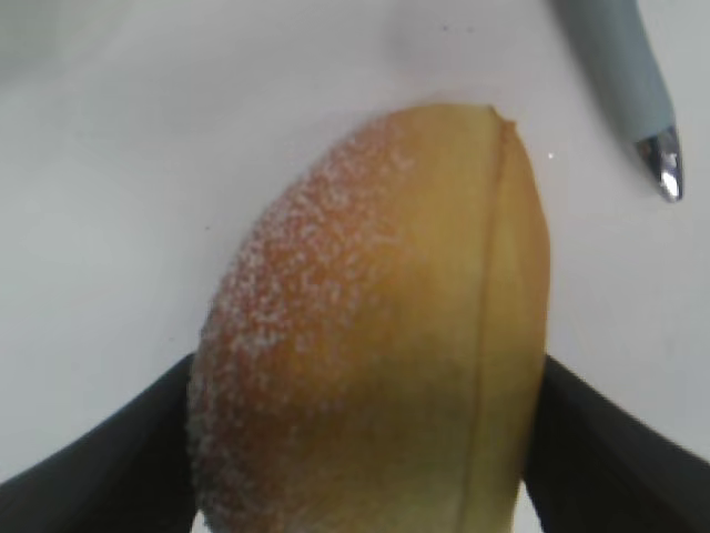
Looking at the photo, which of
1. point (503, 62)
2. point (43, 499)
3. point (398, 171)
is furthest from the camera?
point (503, 62)

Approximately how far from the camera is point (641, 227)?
12.3cm

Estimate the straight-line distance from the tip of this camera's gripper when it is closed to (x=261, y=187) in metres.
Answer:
0.055

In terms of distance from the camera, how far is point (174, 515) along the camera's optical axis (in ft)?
0.318

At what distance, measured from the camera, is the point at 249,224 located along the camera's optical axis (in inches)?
5.45

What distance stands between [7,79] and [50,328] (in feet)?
0.224

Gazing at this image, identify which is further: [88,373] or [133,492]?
[88,373]

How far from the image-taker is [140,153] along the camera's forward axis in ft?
0.451

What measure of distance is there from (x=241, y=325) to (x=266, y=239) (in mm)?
16

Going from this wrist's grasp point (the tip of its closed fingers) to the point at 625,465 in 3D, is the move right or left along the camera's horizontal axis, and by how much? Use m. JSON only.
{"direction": "right", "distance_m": 0.035}

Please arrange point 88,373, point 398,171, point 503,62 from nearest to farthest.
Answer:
point 398,171 → point 503,62 → point 88,373

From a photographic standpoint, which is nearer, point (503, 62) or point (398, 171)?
point (398, 171)

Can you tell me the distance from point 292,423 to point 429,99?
0.076 meters

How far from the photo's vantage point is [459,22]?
0.116 m

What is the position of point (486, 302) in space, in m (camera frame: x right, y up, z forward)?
(0.021, -0.009, 0.088)

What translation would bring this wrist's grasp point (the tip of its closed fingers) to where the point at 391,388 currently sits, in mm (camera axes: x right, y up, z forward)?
(3, 10, -36)

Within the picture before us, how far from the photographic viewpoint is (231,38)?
0.125m

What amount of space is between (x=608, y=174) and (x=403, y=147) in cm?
5.3

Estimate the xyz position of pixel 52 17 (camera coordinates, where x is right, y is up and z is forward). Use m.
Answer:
(-0.072, 0.055, 0.130)

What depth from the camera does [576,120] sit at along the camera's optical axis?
118 millimetres

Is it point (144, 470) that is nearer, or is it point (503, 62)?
point (144, 470)

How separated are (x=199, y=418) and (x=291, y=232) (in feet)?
0.115

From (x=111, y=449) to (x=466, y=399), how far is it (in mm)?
54

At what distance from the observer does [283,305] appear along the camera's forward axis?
8.8 cm

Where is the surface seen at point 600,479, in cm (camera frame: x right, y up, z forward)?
(3.7, -3.4, 8.2)

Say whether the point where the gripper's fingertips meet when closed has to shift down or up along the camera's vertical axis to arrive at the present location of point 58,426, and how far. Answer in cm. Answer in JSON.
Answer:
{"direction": "down", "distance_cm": 2.3}

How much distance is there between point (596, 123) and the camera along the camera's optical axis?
11.8 centimetres
